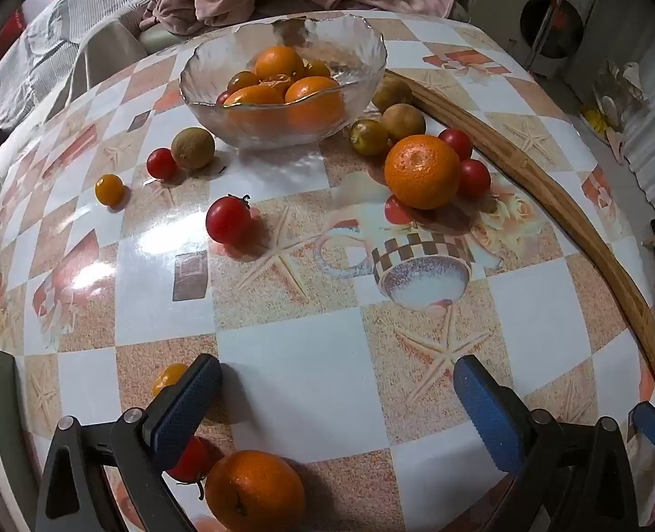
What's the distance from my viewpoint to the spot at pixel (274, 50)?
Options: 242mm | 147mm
147mm
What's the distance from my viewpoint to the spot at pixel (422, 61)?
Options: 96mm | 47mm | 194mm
194mm
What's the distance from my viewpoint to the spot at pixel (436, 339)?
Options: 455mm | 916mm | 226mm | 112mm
112mm
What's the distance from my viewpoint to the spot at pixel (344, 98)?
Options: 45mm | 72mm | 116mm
116mm
